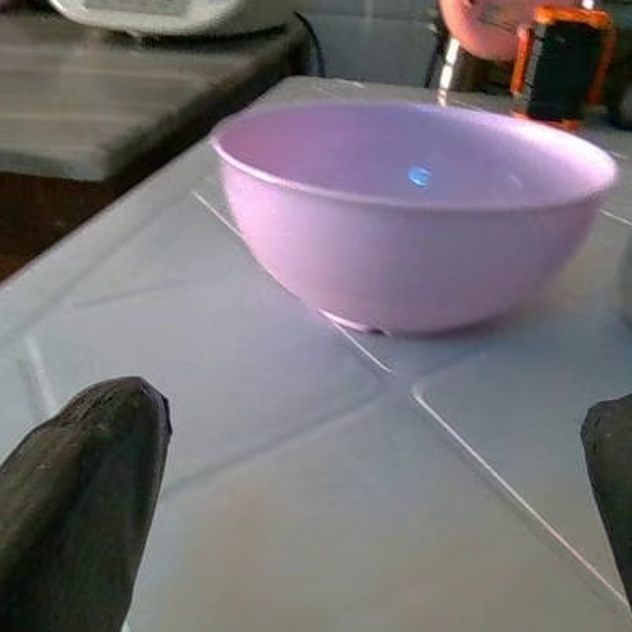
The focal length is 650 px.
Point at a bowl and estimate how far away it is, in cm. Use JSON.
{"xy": [407, 218], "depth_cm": 19.0}
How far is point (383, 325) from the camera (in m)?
0.24
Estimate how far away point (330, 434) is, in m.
0.19
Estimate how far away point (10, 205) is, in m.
0.47
